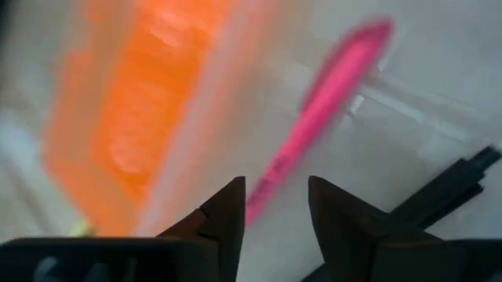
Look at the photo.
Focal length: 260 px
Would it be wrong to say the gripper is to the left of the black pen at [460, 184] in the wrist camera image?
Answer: No
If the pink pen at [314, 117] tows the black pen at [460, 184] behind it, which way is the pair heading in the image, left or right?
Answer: Left
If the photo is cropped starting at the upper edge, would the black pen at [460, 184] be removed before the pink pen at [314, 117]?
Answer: No
